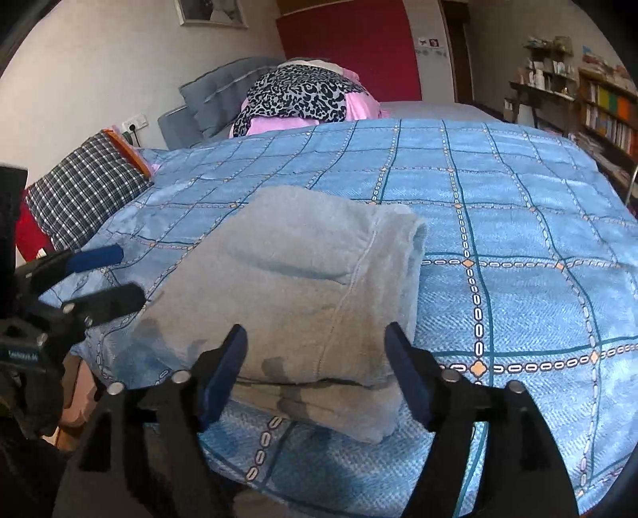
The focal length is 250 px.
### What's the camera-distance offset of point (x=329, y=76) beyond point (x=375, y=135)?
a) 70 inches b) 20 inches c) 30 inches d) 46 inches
b) 20 inches

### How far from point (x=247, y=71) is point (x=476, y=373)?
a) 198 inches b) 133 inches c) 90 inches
c) 90 inches

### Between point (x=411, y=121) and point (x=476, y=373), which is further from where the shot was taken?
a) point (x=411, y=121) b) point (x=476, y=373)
a) point (x=411, y=121)

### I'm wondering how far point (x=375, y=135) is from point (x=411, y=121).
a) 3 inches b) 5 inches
b) 5 inches

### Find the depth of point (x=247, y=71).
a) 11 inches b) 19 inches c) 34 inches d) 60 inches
d) 60 inches

